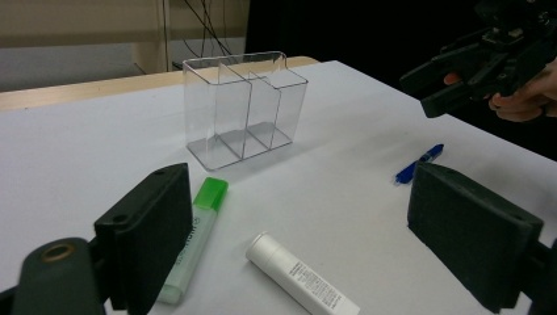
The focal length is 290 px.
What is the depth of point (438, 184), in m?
0.09
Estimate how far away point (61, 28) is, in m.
1.32
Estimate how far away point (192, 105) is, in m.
0.29
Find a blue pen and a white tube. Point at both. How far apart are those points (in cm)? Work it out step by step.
Blue pen: at (402, 177), depth ≈ 34.5 cm
White tube: at (311, 292), depth ≈ 19.6 cm
Offset across the image ≈ 14.4 cm
Depth offset = 34.5 − 19.6 = 14.9 cm
Total distance = √(offset across the image² + depth offset²) = √(14.4² + 14.9²) = 20.7 cm
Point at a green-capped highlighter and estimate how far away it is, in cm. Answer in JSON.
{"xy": [208, 201], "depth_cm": 25.5}
